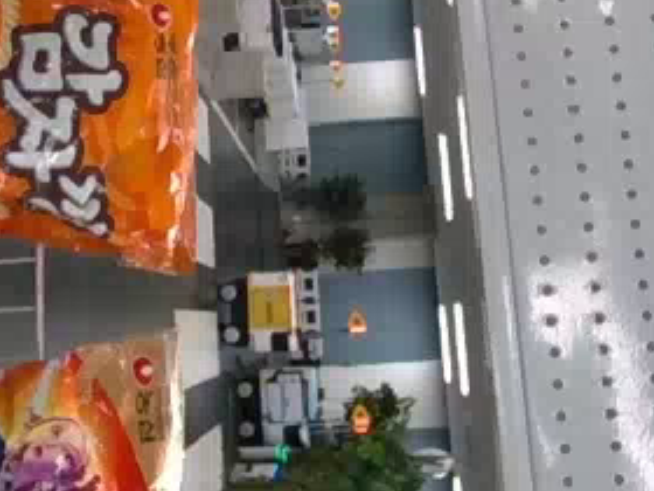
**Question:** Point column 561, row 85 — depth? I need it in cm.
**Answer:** 50.4 cm.

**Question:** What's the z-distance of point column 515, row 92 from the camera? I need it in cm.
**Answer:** 50.3 cm.

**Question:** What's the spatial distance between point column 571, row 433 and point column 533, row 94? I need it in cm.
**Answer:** 17.7 cm.

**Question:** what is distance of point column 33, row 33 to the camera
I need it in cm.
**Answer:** 44.4 cm.

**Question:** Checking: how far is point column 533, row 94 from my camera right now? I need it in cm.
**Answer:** 50.4 cm.

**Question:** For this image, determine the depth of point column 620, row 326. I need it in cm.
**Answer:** 49.4 cm.

